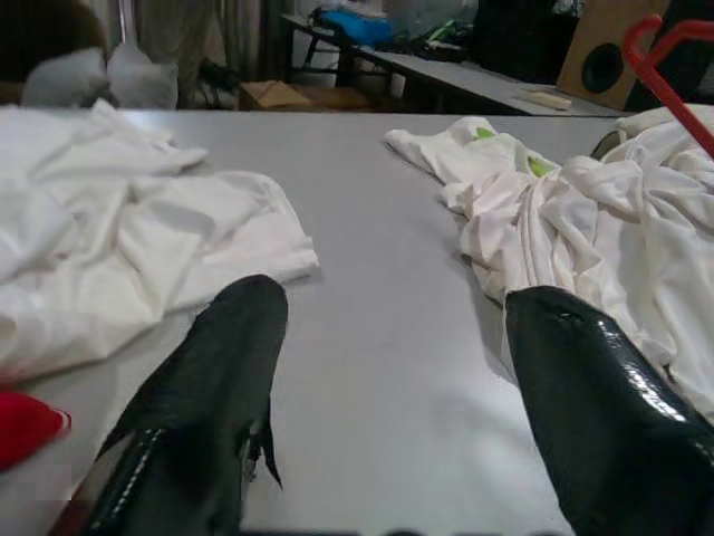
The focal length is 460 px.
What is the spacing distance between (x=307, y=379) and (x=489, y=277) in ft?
0.537

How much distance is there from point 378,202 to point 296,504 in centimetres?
32.1

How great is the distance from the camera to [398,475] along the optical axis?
0.689 ft

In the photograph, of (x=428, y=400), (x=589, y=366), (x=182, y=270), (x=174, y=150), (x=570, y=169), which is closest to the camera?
(x=589, y=366)

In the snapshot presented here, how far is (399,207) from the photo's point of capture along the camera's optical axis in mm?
461

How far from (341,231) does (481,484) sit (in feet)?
0.788

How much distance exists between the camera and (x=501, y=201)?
1.418ft

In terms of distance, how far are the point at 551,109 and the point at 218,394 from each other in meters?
1.116

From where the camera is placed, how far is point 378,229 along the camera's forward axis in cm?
41.2

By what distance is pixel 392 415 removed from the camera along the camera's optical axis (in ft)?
0.780

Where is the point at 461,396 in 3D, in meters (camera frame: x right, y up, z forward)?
(0.054, -0.071, 0.255)

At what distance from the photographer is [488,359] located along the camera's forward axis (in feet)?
0.935

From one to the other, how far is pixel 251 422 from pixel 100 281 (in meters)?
0.258

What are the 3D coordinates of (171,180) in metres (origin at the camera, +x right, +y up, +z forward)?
(-0.157, 0.073, 0.378)

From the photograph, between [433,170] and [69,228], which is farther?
[433,170]

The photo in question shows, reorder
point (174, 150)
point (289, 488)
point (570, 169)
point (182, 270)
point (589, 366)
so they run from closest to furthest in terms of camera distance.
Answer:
1. point (589, 366)
2. point (289, 488)
3. point (182, 270)
4. point (570, 169)
5. point (174, 150)

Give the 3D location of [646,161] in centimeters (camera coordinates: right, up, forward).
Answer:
(24.6, 9.3, 40.1)

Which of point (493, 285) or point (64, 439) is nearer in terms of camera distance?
point (64, 439)

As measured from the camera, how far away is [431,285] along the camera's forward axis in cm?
34.7

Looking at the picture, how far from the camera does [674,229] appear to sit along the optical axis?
13.25 inches

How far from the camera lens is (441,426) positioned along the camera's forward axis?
0.775 ft

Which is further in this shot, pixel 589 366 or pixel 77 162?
pixel 77 162

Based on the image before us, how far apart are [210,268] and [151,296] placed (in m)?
0.049
